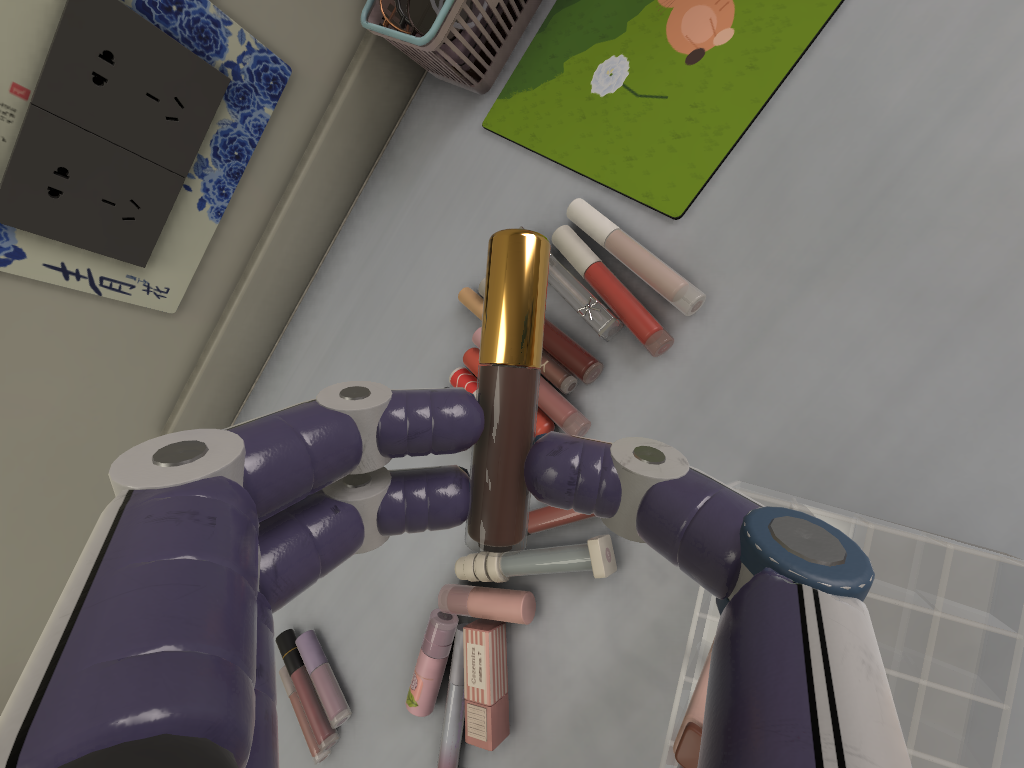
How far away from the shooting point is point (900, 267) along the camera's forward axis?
204 millimetres

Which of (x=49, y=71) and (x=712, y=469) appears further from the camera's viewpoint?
(x=49, y=71)

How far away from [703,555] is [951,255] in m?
0.218

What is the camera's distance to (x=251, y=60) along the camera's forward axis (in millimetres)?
342

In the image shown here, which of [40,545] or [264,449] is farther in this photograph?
[40,545]

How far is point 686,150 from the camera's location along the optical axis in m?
0.266

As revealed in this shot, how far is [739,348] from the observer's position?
0.235m

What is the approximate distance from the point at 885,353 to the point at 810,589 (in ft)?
0.637

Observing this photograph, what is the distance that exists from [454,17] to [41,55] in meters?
0.268

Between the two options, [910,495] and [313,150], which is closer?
[910,495]

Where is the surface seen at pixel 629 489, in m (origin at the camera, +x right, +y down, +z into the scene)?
(0.027, 0.024, 0.097)

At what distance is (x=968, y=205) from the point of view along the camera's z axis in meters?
0.195

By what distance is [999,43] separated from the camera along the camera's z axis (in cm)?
19.8

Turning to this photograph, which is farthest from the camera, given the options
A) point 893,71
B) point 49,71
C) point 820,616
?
point 49,71

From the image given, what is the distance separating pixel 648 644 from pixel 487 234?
0.299 metres

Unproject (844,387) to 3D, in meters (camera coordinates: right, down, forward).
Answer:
(0.161, 0.002, 0.208)

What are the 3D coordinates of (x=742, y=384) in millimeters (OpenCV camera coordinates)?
(124, 0, 231)

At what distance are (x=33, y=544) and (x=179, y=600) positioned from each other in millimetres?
641

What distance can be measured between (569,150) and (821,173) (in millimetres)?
160

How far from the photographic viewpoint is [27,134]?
286 millimetres

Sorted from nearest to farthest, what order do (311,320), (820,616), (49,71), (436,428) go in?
(820,616) → (436,428) → (49,71) → (311,320)

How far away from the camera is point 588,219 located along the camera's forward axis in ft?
0.919

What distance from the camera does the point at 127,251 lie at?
1.166ft
